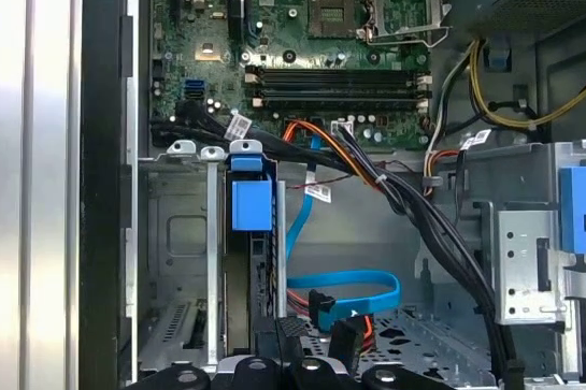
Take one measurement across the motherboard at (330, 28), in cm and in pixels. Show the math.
Physical size ~ 23.5 cm
Edges: (153, 27), (429, 30)
Size in pixels = sqrt((429 - 153)**2 + (30 - 27)**2) = 276 px
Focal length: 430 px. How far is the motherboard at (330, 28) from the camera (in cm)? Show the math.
Depth = focal length * physical size / size in pixels = 430 * 23.5 / 276 = 36.6 cm
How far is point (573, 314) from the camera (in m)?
0.229
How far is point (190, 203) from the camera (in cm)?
38.0
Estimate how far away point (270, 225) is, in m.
0.228
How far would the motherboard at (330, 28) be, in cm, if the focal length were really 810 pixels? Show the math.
Depth = focal length * physical size / size in pixels = 810 * 23.5 / 276 = 69.0 cm
